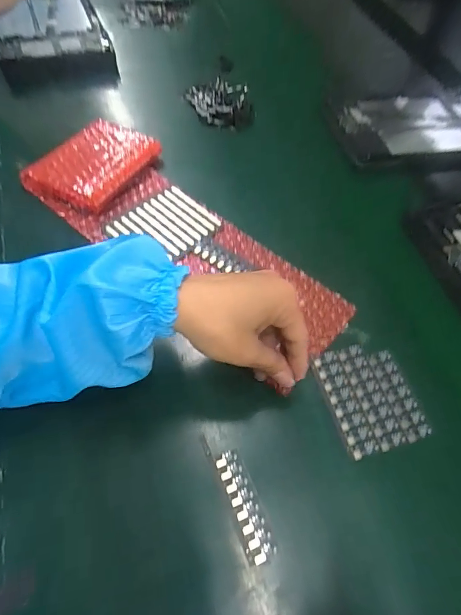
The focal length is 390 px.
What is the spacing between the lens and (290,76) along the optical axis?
1.097m

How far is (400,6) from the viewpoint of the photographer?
96.8 centimetres

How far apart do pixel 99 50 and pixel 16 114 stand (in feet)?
0.491

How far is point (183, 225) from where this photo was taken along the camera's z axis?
427mm

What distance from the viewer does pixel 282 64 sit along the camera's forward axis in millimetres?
1079

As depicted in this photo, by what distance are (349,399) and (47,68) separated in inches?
23.31

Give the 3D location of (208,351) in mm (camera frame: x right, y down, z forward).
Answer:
(-15, 32, 269)

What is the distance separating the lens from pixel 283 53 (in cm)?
107.4

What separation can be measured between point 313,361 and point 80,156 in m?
0.345

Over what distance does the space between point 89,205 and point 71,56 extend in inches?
11.71

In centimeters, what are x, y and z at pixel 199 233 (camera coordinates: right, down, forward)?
(-3.2, -7.6, 42.2)

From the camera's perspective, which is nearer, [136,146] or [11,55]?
[136,146]

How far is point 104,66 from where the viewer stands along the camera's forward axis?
59.2cm

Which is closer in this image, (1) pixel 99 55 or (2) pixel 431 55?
(1) pixel 99 55

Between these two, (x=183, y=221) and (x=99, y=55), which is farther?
(x=99, y=55)

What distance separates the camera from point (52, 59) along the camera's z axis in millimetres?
574

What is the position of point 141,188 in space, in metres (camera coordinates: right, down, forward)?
(-0.100, -0.133, 0.462)

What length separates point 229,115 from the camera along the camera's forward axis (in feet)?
1.733

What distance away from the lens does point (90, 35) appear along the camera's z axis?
60.4cm

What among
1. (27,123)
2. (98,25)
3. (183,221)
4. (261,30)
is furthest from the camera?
(261,30)

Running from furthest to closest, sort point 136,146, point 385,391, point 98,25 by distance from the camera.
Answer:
point 98,25
point 136,146
point 385,391

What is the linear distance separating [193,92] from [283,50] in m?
0.643

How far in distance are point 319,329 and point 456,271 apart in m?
0.158
